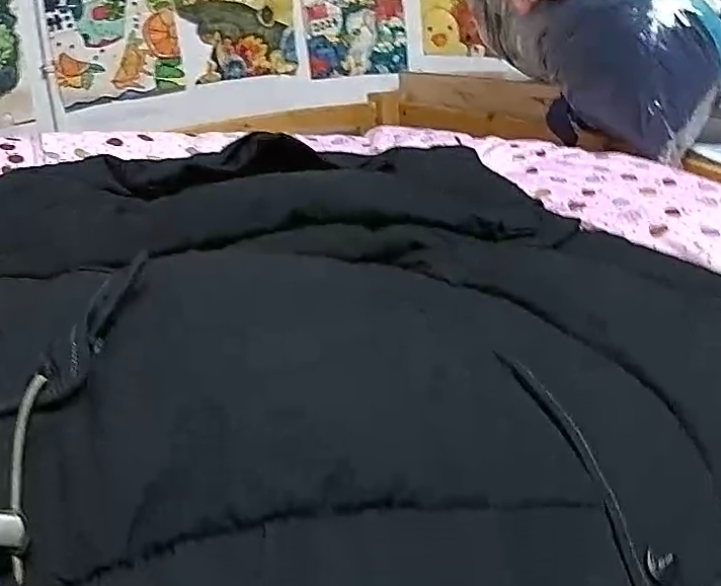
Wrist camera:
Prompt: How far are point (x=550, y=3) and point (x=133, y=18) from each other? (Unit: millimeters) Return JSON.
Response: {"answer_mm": 793}

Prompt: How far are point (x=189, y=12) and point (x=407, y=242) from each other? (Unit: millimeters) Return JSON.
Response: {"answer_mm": 1000}

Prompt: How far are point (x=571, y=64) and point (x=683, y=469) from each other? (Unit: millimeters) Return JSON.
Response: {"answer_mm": 755}

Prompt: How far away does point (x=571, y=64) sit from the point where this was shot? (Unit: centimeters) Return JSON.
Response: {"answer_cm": 80.3}

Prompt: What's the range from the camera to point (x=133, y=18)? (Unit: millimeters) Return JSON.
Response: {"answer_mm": 1133}

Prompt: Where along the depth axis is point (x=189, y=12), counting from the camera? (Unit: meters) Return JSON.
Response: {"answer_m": 1.183}

